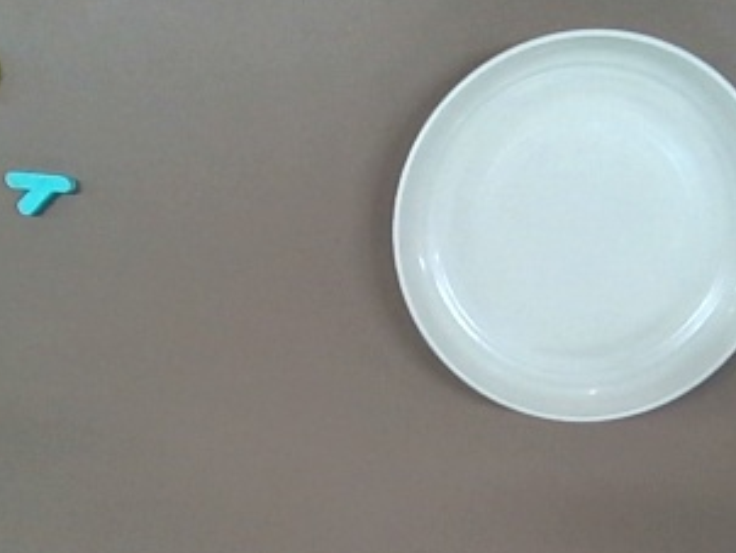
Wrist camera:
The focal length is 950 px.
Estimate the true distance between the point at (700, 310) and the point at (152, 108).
30.8 cm.
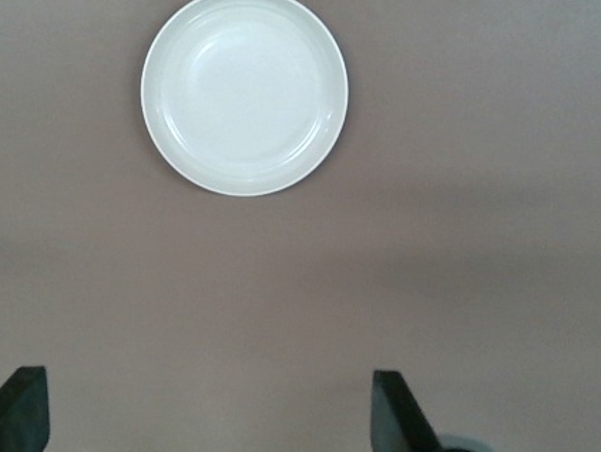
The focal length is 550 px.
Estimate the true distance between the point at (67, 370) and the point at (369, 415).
34.9 cm.
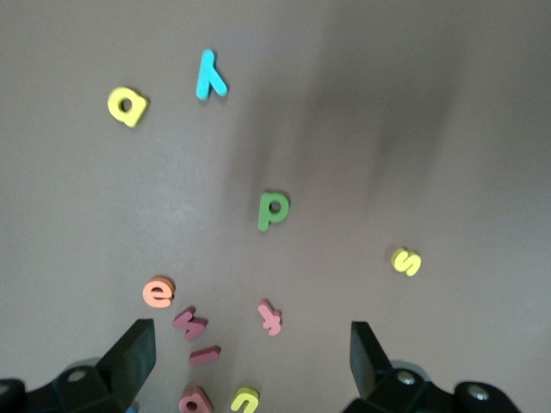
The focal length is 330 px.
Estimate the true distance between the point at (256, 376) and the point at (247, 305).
7.8 cm.
